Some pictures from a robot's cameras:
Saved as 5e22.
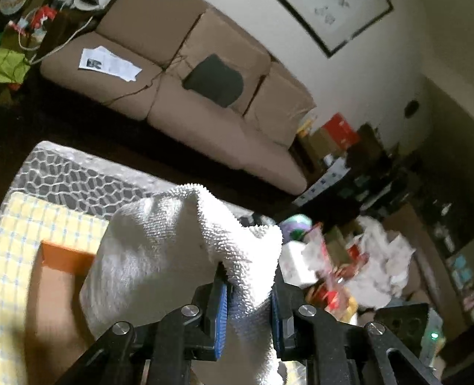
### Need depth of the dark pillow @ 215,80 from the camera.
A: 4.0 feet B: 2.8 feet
A

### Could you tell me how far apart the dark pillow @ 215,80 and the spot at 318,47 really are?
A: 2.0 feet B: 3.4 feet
B

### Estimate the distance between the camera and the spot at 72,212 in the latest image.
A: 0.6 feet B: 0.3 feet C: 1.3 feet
C

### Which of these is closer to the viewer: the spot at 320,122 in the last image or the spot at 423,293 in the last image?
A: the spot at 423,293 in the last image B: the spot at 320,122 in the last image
A

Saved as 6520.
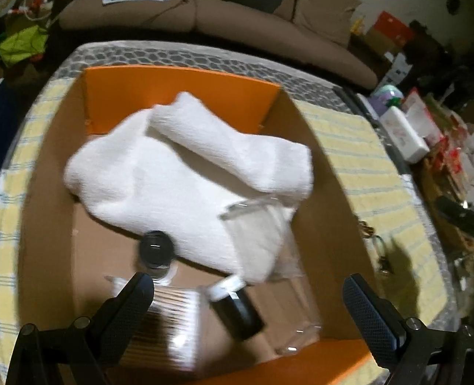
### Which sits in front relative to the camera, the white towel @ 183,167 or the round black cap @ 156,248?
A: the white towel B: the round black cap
B

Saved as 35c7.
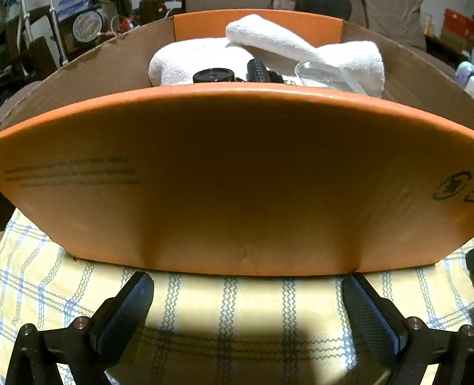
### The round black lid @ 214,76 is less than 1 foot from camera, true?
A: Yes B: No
A

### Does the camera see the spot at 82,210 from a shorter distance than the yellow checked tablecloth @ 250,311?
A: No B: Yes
B

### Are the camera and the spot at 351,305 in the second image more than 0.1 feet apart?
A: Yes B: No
A

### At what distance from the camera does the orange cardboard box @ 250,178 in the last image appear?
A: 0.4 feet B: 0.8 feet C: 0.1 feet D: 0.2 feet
D

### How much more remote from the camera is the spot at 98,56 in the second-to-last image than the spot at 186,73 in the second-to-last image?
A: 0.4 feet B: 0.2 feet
A

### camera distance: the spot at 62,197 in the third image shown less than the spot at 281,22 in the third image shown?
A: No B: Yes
B

